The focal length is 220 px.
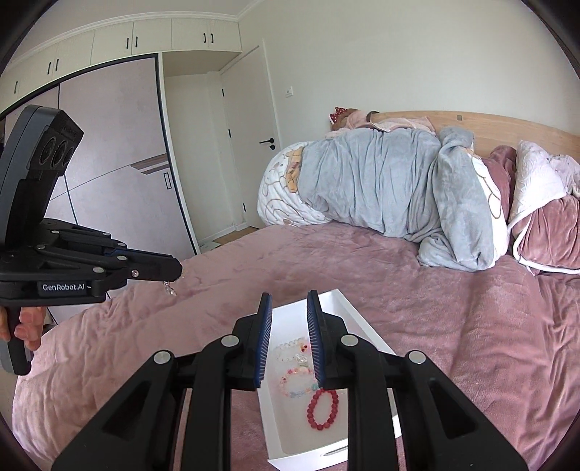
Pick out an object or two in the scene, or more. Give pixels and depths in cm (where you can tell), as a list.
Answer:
- box (348, 308): 36.9 cm
- wardrobe (109, 145): 117.6 cm
- door (254, 145): 217.3 cm
- charm hanging (169, 288)

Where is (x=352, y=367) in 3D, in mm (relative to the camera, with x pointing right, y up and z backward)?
(22, -46, -69)

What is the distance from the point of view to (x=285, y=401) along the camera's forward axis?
304mm

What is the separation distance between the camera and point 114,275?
0.098 metres

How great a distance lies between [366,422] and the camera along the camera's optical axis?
43mm

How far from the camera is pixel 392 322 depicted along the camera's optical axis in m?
0.414

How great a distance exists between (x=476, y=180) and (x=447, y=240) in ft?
0.645

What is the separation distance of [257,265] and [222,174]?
2.118m

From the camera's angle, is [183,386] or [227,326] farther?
[227,326]

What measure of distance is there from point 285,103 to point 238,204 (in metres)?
1.454

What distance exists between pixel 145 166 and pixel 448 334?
1.999 m

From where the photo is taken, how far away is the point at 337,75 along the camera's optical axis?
1.219 metres

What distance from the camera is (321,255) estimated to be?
762 mm

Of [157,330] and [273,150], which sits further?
[273,150]

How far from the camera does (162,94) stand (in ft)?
4.412

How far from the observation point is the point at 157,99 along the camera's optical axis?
133.9 centimetres

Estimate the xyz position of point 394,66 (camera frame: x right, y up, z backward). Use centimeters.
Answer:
(63.1, 105.6, -92.3)

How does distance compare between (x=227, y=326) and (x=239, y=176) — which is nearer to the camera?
(x=227, y=326)
